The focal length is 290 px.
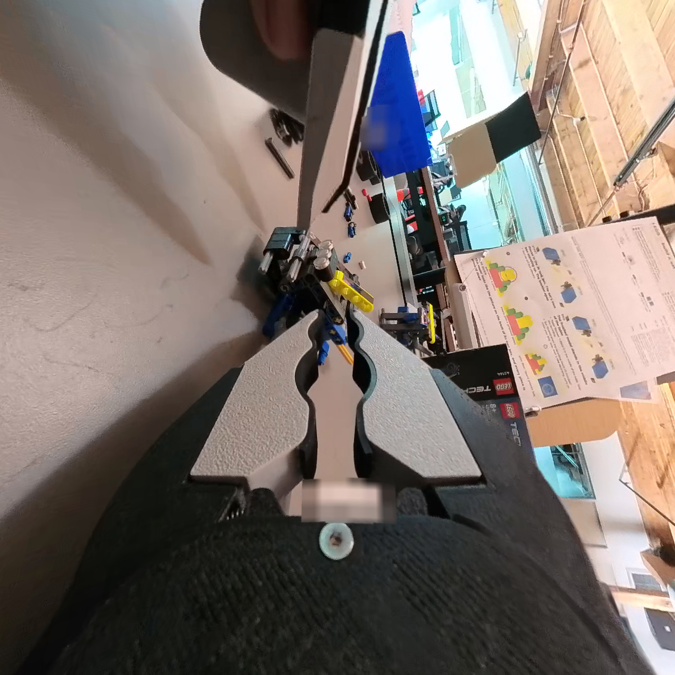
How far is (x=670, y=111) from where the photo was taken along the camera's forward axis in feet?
9.55

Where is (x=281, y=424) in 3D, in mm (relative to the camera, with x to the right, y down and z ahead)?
(-14, 23, 75)

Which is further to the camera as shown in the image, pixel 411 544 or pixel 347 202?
pixel 347 202

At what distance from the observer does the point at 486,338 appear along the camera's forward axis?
483 mm

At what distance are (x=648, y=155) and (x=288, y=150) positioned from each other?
18.419ft

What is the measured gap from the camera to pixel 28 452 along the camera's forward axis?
7.2cm

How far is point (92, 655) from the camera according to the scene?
0.125ft

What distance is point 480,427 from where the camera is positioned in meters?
0.07

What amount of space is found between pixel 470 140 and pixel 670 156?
3.48m

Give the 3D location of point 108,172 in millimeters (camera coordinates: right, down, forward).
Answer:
(-82, -59, 104)

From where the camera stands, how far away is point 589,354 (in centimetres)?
48.3

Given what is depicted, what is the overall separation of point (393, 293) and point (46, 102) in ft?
1.48

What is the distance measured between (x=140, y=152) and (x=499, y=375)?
407 mm

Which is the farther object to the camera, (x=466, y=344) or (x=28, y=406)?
(x=466, y=344)

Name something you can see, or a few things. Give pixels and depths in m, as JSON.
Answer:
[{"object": "printed sheet", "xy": [573, 307], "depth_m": 0.500}, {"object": "box", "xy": [487, 370], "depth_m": 0.382}, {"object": "assembly", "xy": [315, 277], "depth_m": 0.151}]

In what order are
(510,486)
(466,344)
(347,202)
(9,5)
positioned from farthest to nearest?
1. (466,344)
2. (347,202)
3. (9,5)
4. (510,486)

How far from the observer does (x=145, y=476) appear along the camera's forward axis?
0.205ft

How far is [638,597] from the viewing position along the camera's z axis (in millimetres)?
4792
